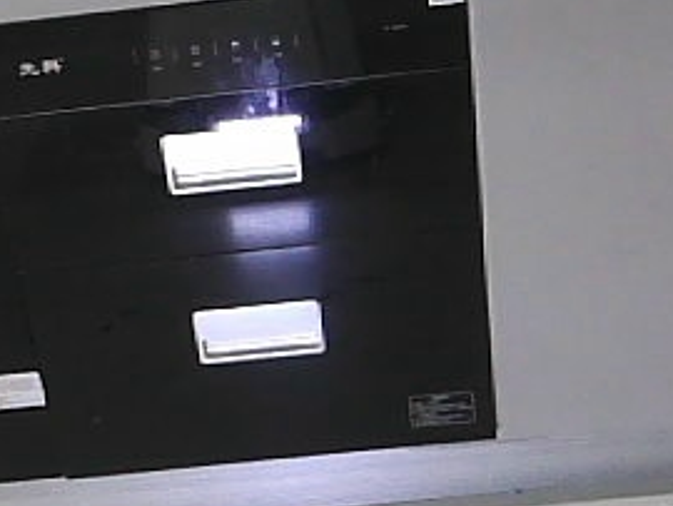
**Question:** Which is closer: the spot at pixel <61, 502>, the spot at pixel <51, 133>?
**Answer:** spot at pixel <51, 133>

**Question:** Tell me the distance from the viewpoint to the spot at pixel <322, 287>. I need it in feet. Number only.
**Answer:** 5.1

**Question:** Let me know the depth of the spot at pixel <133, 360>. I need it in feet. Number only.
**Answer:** 5.3

